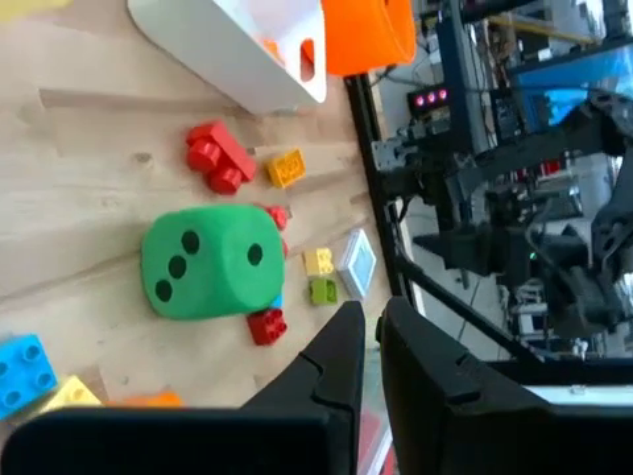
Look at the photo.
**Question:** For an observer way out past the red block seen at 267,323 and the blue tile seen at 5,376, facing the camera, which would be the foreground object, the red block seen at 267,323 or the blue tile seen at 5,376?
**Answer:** The red block

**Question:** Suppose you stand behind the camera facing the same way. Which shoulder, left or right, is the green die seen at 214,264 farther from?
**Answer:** Right

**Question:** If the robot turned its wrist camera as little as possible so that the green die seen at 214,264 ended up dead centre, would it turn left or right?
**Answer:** Left

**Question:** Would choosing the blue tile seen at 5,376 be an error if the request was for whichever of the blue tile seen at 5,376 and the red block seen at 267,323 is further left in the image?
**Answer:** No

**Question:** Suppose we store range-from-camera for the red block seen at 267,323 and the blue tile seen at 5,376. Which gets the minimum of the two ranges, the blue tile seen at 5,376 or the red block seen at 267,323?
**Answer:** The blue tile

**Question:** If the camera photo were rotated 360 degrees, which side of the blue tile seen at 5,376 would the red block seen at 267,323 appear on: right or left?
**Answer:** Right

